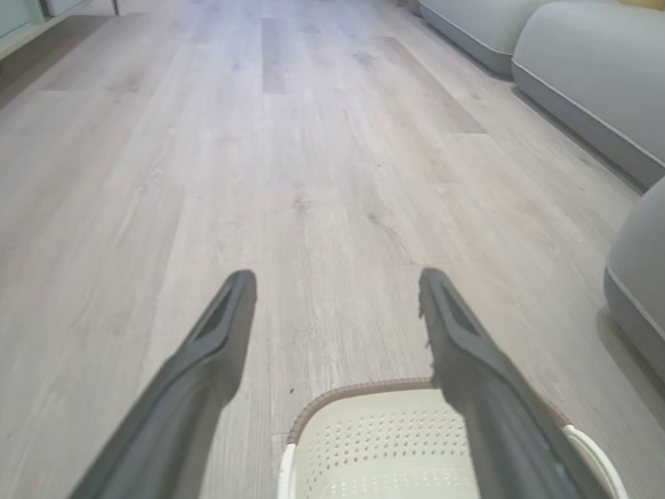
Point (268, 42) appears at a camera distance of 2.0 m.
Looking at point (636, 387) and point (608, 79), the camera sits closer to point (636, 387).
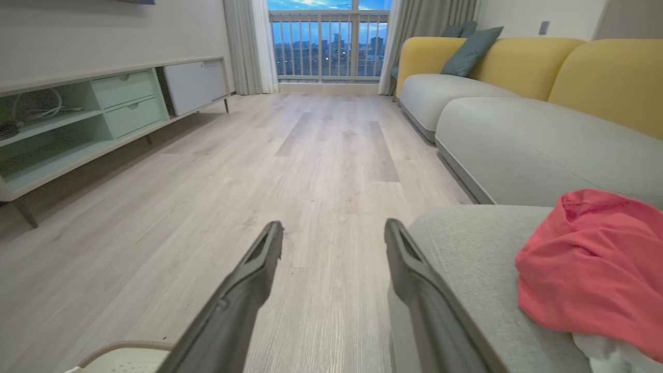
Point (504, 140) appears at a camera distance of 0.9 m.
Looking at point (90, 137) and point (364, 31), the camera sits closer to point (90, 137).
